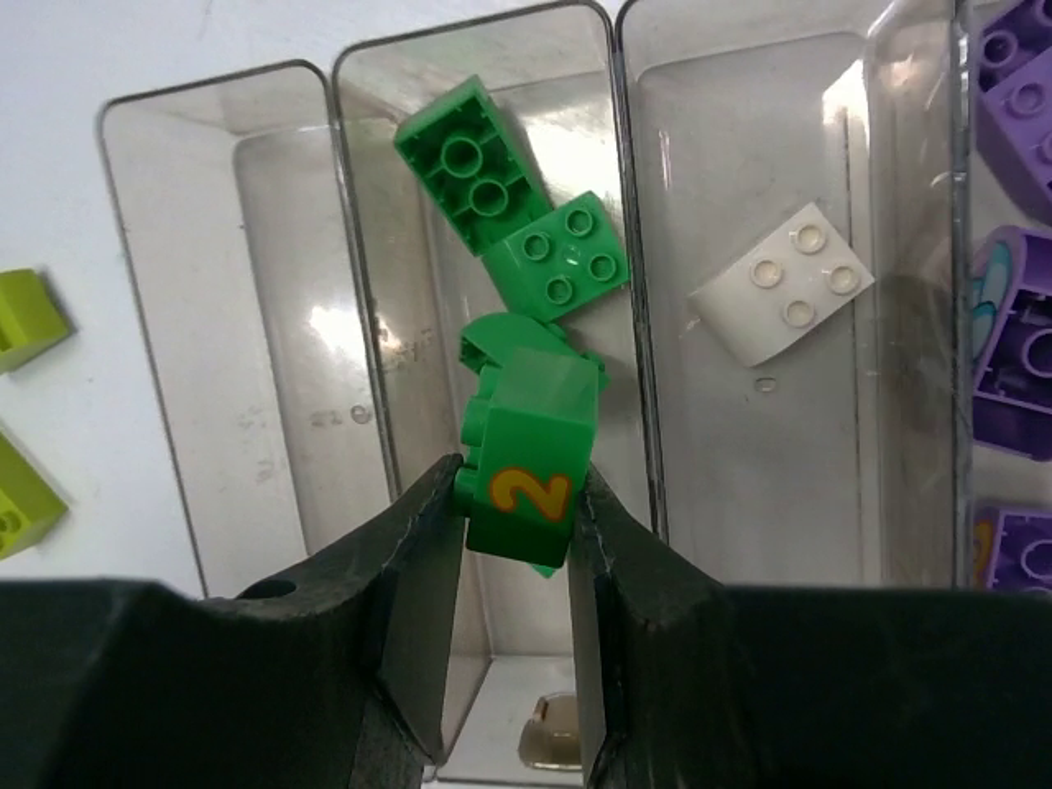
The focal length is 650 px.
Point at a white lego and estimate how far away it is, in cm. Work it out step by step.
Location: (783, 283)
Edges: (719, 337), (843, 241)
Size in pixels = sqrt((843 - 719)^2 + (337 - 241)^2) = 157 px
Real size ≈ 4.7 cm
Depth = focal length * real size / size in pixels = 650 * 4.7 / 157 = 19.5 cm
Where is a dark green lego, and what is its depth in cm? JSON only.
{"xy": [530, 447], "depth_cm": 12.1}
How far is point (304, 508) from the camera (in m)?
0.28
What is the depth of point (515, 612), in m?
0.27
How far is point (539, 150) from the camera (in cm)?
22.7
